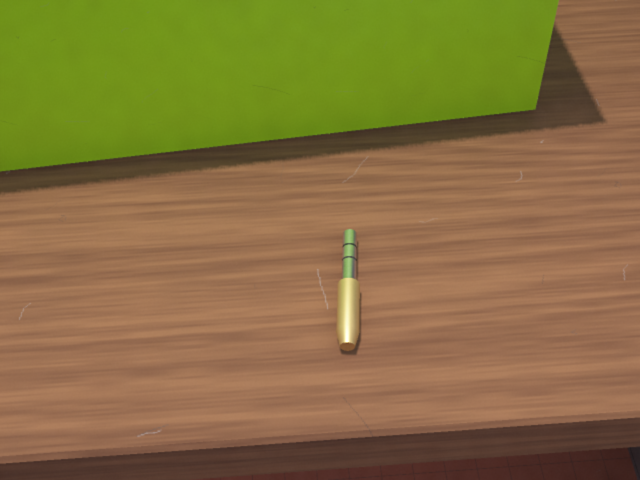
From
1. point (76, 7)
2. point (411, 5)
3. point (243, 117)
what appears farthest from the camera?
point (243, 117)

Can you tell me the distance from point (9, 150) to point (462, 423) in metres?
0.24

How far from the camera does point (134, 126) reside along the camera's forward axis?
46.3cm

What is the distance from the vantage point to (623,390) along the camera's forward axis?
391mm

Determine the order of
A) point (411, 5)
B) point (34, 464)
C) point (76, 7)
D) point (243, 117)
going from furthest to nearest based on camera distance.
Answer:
point (243, 117)
point (411, 5)
point (76, 7)
point (34, 464)

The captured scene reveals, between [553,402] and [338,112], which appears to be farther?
[338,112]

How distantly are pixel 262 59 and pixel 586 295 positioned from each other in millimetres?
178

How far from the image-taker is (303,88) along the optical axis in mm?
462

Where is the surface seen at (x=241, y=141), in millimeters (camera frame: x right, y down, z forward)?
(-39, -48, 481)

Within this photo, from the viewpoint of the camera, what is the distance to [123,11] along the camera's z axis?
1.358 feet

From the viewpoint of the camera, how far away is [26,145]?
1.511 ft

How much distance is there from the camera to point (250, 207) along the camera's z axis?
0.46 metres

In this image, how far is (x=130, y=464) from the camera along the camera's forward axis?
381 millimetres

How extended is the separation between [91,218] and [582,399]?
0.23 meters

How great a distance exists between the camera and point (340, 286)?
1.363ft

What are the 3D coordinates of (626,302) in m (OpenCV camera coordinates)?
(0.131, 0.027, 0.419)

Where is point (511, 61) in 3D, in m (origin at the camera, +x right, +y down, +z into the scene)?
(0.092, -0.086, 0.470)

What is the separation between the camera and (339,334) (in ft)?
1.31

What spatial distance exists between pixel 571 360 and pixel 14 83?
26.8 cm

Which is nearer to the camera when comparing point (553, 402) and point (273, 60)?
point (553, 402)

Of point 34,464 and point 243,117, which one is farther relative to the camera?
point 243,117

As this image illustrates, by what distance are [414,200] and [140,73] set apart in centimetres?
13.8
